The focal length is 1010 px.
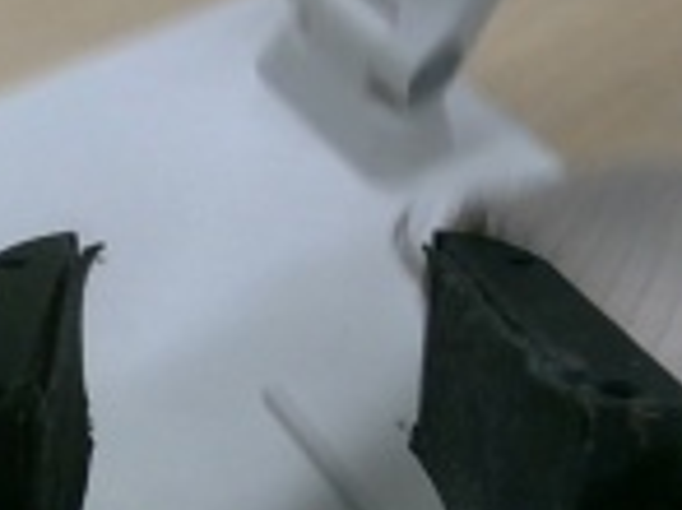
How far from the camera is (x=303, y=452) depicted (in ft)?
0.556

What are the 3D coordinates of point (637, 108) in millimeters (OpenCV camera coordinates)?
(72, -36, 263)

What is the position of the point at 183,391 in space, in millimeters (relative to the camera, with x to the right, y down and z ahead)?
(-28, 24, 173)

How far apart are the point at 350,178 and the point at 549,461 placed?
0.456 ft

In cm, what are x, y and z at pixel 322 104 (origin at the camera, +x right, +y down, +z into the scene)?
(-0.5, -3.2, 21.3)

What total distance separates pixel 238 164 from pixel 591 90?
0.338 feet

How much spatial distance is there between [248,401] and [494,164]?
76mm

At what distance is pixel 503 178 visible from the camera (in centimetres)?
21.2

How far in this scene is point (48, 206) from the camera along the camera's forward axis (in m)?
0.194

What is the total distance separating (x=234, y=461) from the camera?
6.55 inches

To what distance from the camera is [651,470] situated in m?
0.072

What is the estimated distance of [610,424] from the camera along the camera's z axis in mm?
71

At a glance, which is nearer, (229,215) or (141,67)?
(229,215)

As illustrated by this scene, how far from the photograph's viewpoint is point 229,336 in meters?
0.182

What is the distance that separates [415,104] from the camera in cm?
20.1

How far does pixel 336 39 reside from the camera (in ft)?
0.670

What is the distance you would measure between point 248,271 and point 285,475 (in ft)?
0.139

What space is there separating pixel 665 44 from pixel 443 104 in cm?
10.0
